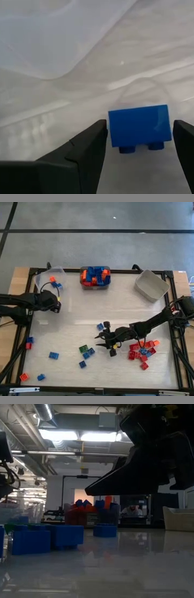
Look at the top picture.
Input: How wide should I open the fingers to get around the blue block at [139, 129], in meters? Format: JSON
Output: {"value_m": 0.022}
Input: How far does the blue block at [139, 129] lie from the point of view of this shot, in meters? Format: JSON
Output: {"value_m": 0.102}
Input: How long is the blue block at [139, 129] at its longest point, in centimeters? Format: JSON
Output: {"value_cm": 3.5}
